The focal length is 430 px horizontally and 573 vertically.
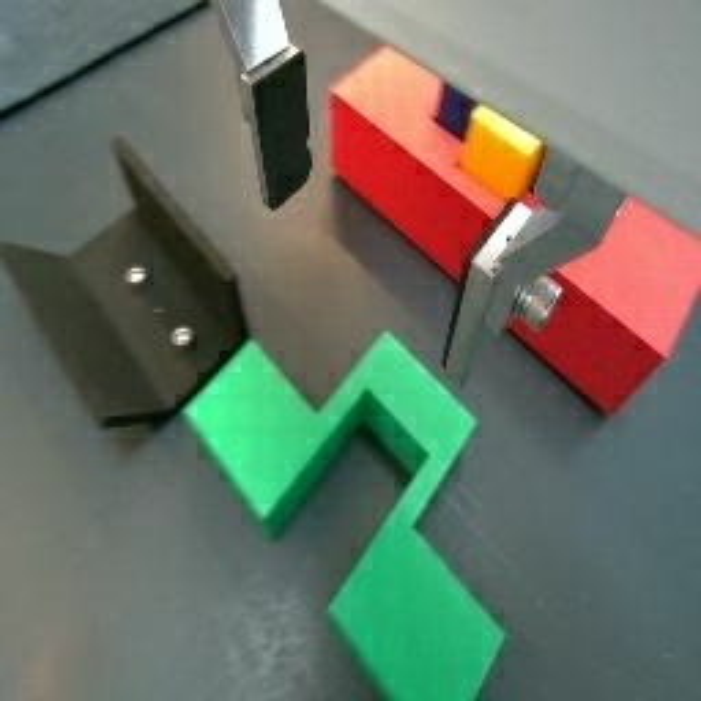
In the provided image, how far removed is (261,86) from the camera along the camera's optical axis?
5.90 inches

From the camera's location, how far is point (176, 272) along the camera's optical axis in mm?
280

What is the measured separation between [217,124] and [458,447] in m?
0.277

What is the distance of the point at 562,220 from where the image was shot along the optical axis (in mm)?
95

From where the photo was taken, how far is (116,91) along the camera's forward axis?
1.200ft

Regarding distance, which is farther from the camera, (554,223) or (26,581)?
(26,581)

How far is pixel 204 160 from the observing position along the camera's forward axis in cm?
33.4

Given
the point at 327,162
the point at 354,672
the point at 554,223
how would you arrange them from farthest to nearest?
the point at 327,162, the point at 354,672, the point at 554,223

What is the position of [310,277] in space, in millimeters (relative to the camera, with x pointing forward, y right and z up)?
(289, -22, 36)

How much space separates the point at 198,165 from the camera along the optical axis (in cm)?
33.0

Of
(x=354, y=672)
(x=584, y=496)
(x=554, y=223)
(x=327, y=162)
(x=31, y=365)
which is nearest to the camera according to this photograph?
(x=554, y=223)

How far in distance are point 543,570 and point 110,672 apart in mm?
212

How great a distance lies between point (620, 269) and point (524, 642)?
0.506ft

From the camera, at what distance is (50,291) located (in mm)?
244

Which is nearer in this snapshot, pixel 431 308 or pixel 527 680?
pixel 527 680

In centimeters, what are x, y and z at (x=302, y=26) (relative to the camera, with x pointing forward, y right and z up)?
(41.6, -3.9, 23.8)

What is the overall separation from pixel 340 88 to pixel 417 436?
185mm

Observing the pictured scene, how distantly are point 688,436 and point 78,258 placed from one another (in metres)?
0.390

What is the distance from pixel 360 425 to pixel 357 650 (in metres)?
0.092

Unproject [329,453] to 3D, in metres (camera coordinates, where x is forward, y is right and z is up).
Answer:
(0.229, -0.007, -0.041)

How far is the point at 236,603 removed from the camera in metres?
0.207

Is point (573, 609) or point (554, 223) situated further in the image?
point (573, 609)

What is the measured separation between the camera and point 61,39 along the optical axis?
36.0 cm
